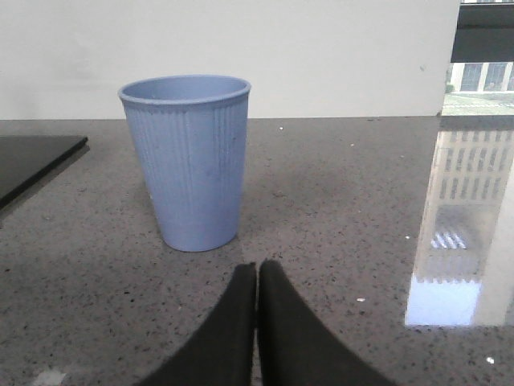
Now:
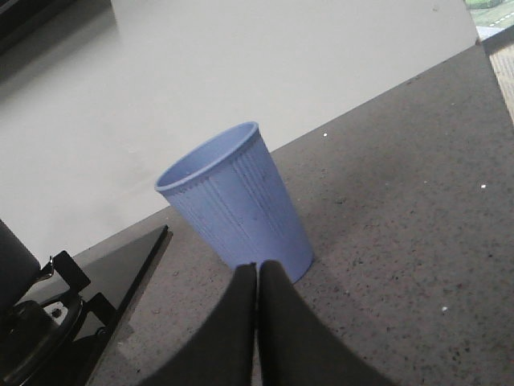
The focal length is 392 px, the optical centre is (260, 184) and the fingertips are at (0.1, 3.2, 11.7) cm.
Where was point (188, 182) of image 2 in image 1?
[162, 106]
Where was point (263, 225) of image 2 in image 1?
[211, 184]
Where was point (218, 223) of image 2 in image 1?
[170, 161]
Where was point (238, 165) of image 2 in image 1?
[219, 115]
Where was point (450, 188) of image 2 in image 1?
[379, 227]
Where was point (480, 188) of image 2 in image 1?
[404, 238]
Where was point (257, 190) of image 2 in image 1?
[223, 148]
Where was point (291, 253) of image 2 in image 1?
[222, 222]
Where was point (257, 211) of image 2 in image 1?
[213, 168]
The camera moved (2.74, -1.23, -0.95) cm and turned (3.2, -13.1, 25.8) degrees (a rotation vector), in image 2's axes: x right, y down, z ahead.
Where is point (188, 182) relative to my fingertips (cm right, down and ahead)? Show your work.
Same point in image 1: (162, 106)
Lens distortion: small
Corrected for the turn = (162, 106) rotated by (-3.2, 13.1, -25.8) degrees = (233, 159)
Shift in x = 233 − 188 = 45 px
Pixels from centre = 233 − 260 = -27 px
Depth = (focal length × move right − pixels from centre × move ahead) / shift = (392 × 2.74 − (-27) × (-0.95)) / 45 = (1074.08 − 25.65) / 45 = 1048.43 / 45 = 23.3 cm
Right of the camera = (x − centre x) × depth / focal length = (188 − 260) × 23.3 / 392 = -4.3 cm
Down from the camera = (y − centre y) × depth / focal length = (182 − 184) × 23.3 / 392 = -0.1 cm
From the fingertips = (right, down, depth) − fingertips = (-4.3, -0.1, 23.3) − (0.1, 3.2, 11.7) = (-4.4, -3.3, 11.6) cm
Is that point where the fingertips would close? no
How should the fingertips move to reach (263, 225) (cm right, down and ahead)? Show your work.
Same point in image 1: (211, 184)
Lens distortion: small
Corrected for the turn = (211, 184) rotated by (-3.2, 13.1, -25.8) degrees = (308, 207)
Shift in x = 308 − 263 = 45 px
Pixels from centre = 308 − 260 = 48 px
Depth = (focal length × move right − pixels from centre × move ahead) / shift = (392 × 2.74 − 48 × (-0.95)) / 45 = (1074.08 − (-45.6)) / 45 = 1119.68 / 45 = 24.9 cm
Right of the camera = (x − centre x) × depth / focal length = (263 − 260) × 24.9 / 392 = 0.2 cm
Down from the camera = (y − centre y) × depth / focal length = (225 − 184) × 24.9 / 392 = 2.6 cm
From the fingertips = (right, down, depth) − fingertips = (0.2, 2.6, 24.9) − (0.1, 3.2, 11.7) = (0.1, -0.6, 13.2) cm
Is that point where the fingertips would close? no
